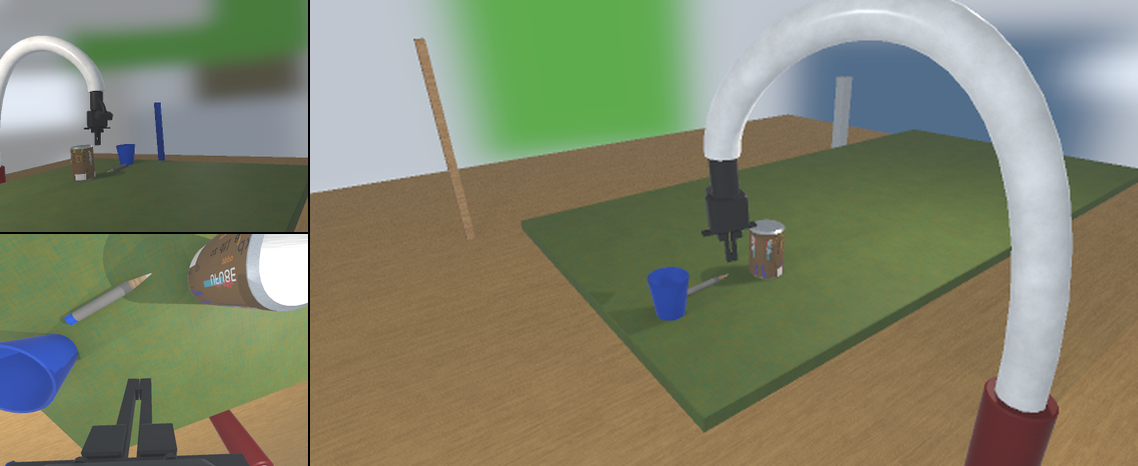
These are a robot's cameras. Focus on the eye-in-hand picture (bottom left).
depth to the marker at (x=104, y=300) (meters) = 0.160
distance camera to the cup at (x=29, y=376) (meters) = 0.165
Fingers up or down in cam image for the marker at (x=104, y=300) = up
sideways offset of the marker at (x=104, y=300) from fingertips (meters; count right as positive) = -0.047
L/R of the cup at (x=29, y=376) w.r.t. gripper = left
